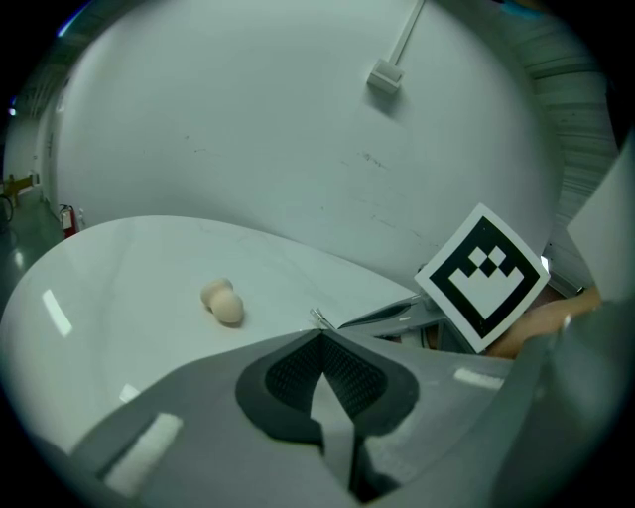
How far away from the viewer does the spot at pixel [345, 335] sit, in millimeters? 96
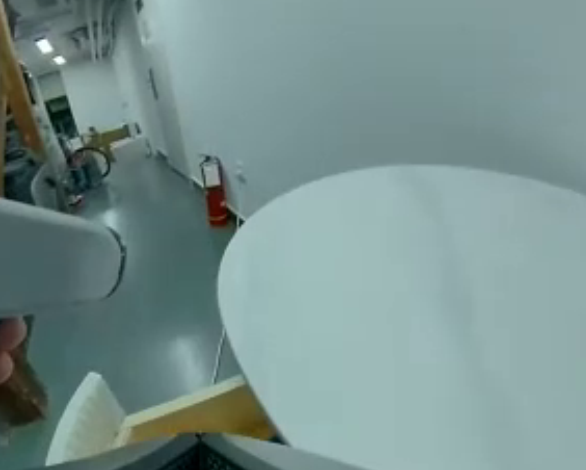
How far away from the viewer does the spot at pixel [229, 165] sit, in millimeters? 1848
